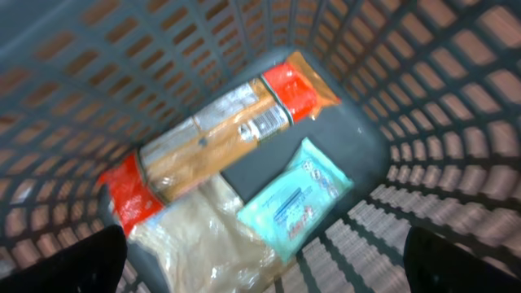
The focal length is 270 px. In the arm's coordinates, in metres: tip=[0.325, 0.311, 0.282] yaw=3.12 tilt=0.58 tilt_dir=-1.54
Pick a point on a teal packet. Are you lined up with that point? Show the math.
Teal packet: at (288, 208)
Where the gripper would land: (266, 196)
Offset right in the picture ≈ 0.027 m
Offset up in the picture ≈ -0.013 m
Picture right, in the arm's axes = (cos(yaw), sin(yaw)) = (cos(3.12), sin(3.12)) = (-1.000, 0.022)
Picture up, in the arm's axes = (-sin(yaw), cos(yaw)) = (-0.022, -1.000)
Move = offset right * picture right + offset up * picture up = 0.027 * (-1.000, 0.022) + (-0.013) * (-0.022, -1.000) = (-0.027, 0.014) m
New position = tip + move = (0.325, 0.311) + (-0.027, 0.014) = (0.298, 0.325) m
Length of the move = sqrt((-0.027)^2 + 0.014^2) = 0.030 m
Lined up (within 0.02 m)? 0.030 >= 0.02, so no
